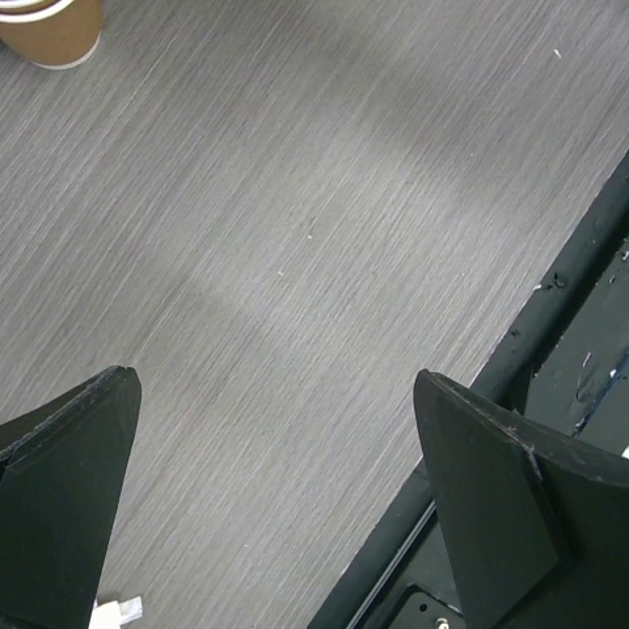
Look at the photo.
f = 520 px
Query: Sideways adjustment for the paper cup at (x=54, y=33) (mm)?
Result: Around 126 mm to the left.
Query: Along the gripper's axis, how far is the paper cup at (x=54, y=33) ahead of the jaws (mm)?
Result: Roughly 227 mm.
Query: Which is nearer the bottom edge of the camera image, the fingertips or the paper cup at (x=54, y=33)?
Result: The fingertips are nearer the bottom of the camera image than the paper cup at (x=54, y=33).
